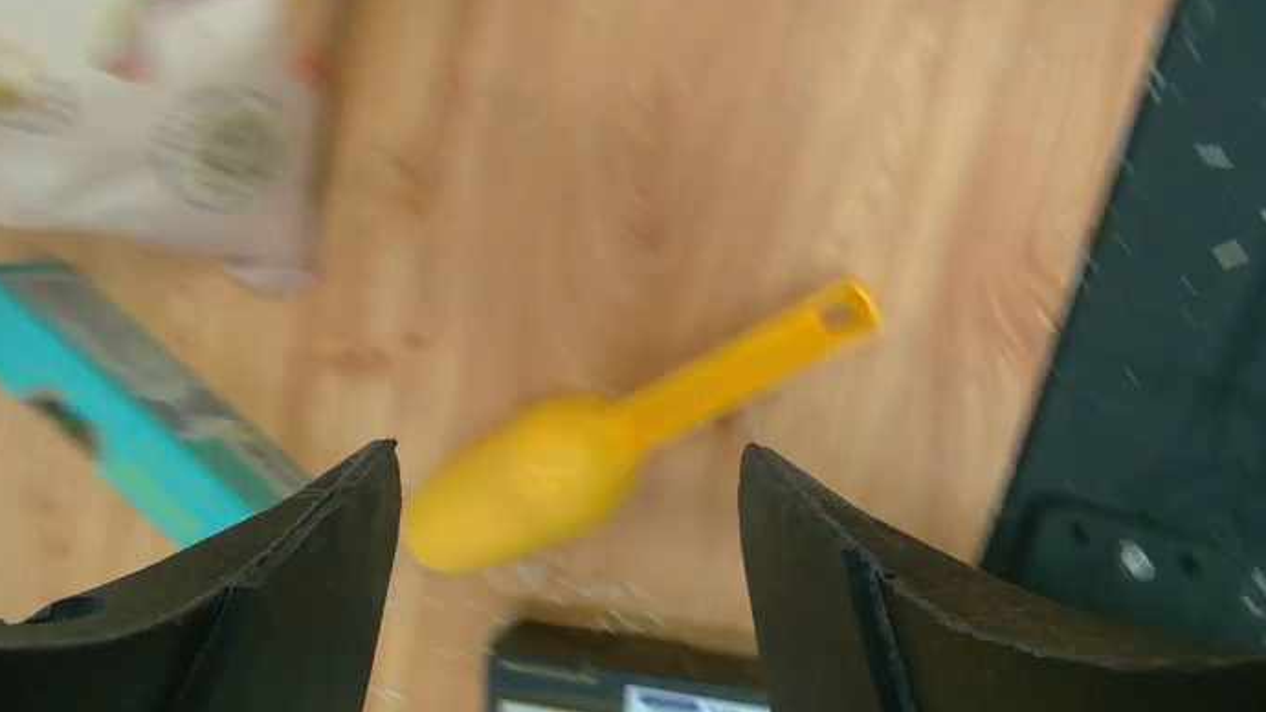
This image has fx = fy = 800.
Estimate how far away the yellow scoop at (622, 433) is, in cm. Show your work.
Actual size ≈ 22.6 cm
Edge pixels: (411, 554), (868, 293)
Size in pixels = √((868 − 411)² + (554 − 293)²) = 526 px
Distance from the camera = focal length × actual size / size in pixels = 800 × 22.6 / 526 = 34.4 cm
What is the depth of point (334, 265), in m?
0.368
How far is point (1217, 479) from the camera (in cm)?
29.8
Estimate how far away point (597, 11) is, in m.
0.328
